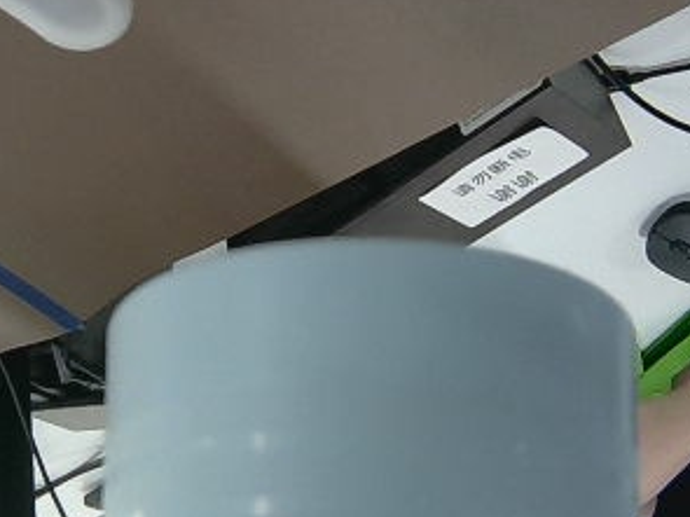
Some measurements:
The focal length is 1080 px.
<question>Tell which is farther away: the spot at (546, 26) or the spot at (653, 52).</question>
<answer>spot at (653, 52)</answer>
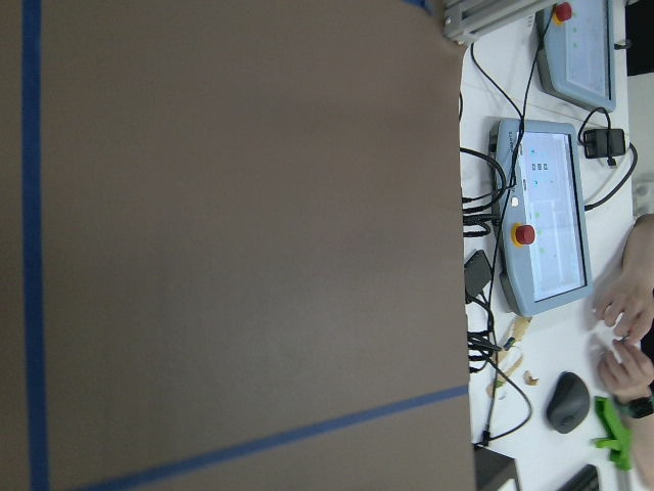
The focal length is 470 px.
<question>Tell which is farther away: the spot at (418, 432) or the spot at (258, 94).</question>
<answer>spot at (418, 432)</answer>
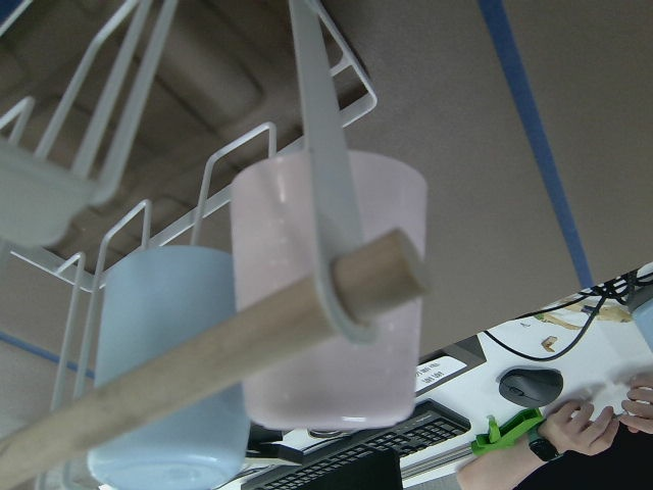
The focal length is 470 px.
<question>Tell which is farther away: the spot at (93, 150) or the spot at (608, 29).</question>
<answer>spot at (608, 29)</answer>
